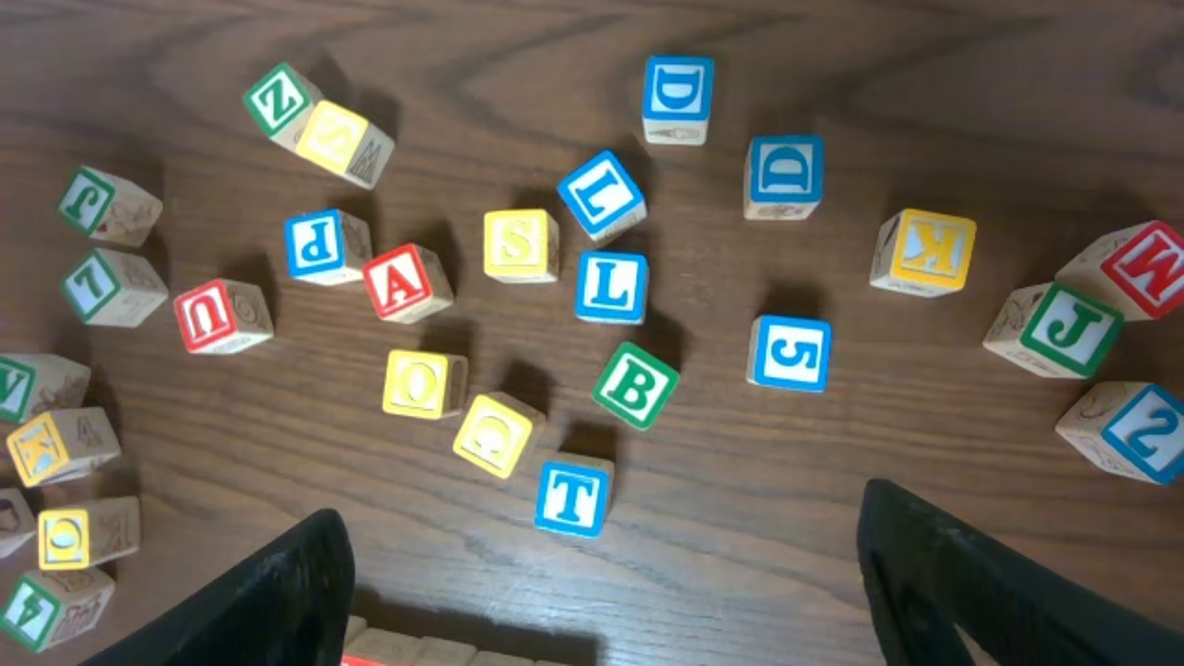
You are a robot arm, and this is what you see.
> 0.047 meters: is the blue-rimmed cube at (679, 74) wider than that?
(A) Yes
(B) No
B
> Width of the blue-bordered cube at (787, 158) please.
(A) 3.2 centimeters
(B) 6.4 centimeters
A
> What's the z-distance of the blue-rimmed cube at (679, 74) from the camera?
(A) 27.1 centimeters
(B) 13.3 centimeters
A
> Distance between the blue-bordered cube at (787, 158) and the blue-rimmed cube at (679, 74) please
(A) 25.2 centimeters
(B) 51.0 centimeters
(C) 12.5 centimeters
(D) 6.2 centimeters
D
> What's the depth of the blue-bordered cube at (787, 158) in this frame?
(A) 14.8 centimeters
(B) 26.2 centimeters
B
